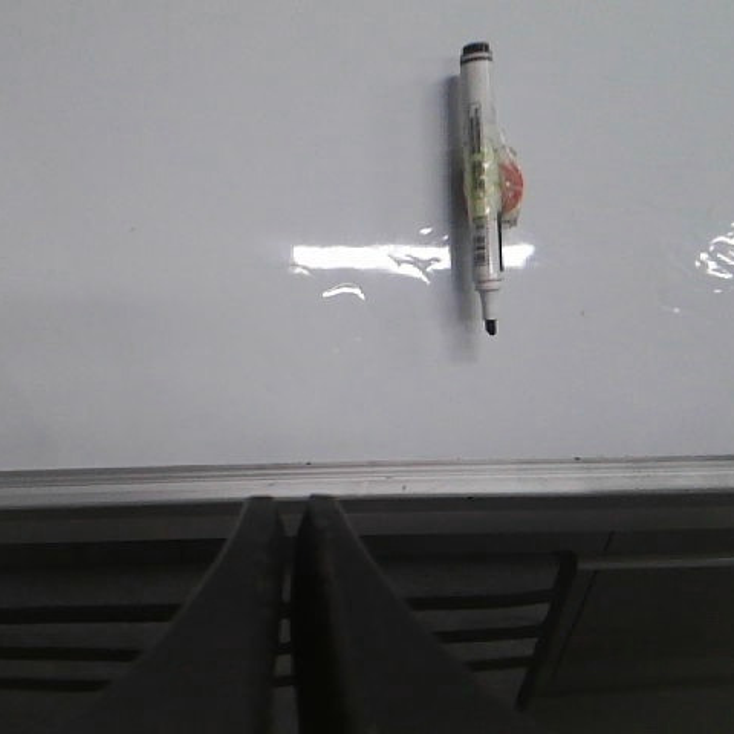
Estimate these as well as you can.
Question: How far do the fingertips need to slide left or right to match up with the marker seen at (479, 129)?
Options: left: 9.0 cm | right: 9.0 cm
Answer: right: 9.0 cm

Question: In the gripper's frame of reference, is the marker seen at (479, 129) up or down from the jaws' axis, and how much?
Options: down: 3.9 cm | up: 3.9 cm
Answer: up: 3.9 cm

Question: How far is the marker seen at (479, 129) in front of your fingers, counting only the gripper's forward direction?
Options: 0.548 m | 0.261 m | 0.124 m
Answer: 0.261 m

